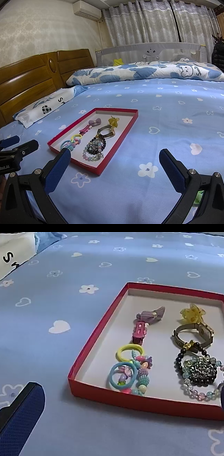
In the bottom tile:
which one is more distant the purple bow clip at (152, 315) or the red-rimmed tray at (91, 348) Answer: purple bow clip
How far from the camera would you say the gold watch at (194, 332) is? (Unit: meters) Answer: 0.333
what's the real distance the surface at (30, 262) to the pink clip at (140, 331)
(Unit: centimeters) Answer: 49.7
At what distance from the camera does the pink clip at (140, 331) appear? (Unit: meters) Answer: 0.325
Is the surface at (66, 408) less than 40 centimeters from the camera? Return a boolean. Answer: True
